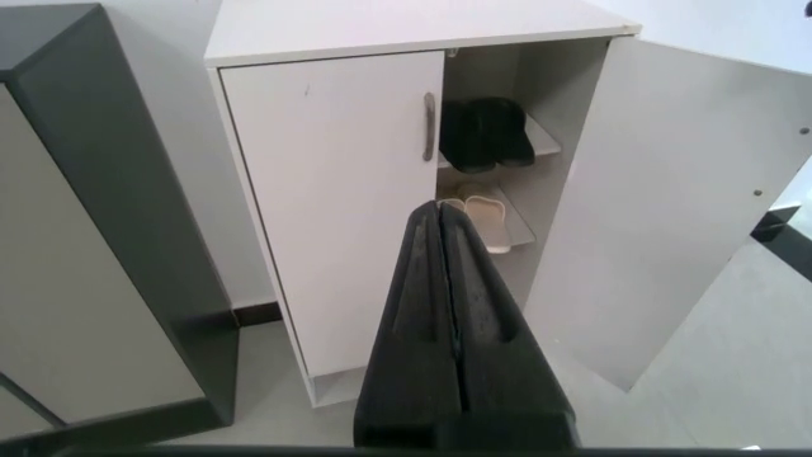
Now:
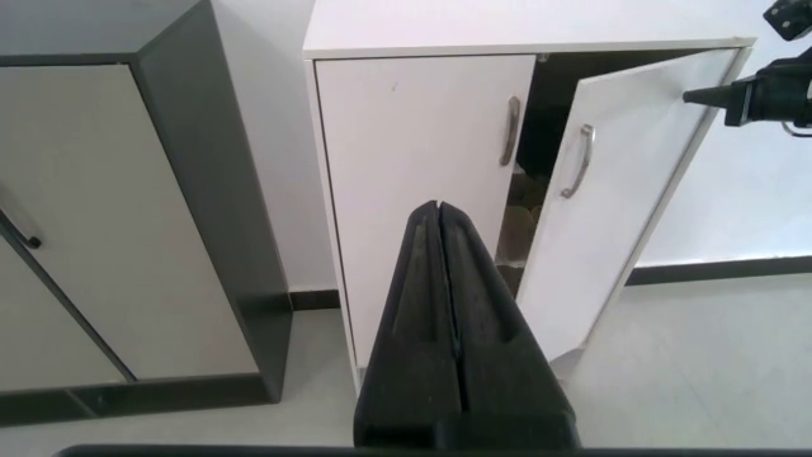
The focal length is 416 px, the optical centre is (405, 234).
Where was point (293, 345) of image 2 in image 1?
[242, 363]
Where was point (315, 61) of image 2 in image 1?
[219, 69]
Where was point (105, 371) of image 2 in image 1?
[28, 420]
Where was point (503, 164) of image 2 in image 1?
[426, 159]
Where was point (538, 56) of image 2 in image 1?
[447, 52]
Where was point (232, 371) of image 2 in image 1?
[174, 399]
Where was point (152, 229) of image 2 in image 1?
[61, 260]
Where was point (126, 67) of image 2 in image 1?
[3, 86]
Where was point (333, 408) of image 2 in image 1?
[289, 422]
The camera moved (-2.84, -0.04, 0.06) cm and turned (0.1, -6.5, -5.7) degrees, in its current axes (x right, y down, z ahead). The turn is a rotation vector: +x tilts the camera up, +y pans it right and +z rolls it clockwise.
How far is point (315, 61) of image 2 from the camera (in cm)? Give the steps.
In image 1: (219, 69)
Lens distortion: small
Without the rotation = (219, 69) rotated by (-0.1, 6.5, 5.7) degrees = (289, 62)
Shift in x = 289 − 315 = -26 px
Pixels from centre = 289 − 405 = -116 px
Depth = (focal length × move right − pixels from centre × move ahead) ÷ shift = (416 × (-2.84) − (-116) × 0.06) ÷ (-26) = (-1181.44 − (-6.96)) ÷ (-26) = -1174.48 ÷ (-26) = 45.2 cm
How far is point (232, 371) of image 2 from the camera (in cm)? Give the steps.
In image 1: (174, 399)
Lens distortion: small
Without the rotation = (174, 399) rotated by (-0.1, 6.5, 5.7) degrees = (218, 370)
Shift in x = 218 − 232 = -14 px
Pixels from centre = 218 − 405 = -187 px
Depth = (focal length × move right − pixels from centre × move ahead) ÷ shift = (416 × (-2.84) − (-187) × 0.06) ÷ (-14) = (-1181.44 − (-11.22)) ÷ (-14) = -1170.22 ÷ (-14) = 83.6 cm
